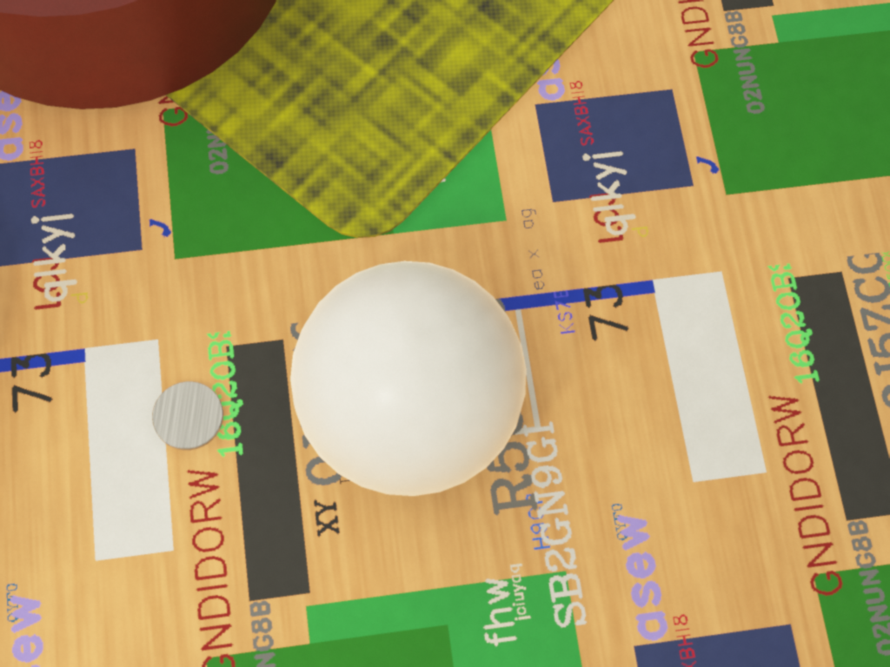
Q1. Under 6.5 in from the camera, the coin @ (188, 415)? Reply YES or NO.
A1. NO

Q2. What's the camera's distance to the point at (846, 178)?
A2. ~15.6 in

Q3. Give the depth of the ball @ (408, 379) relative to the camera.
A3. ~12.3 in

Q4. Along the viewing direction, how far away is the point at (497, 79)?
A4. ~15.9 in

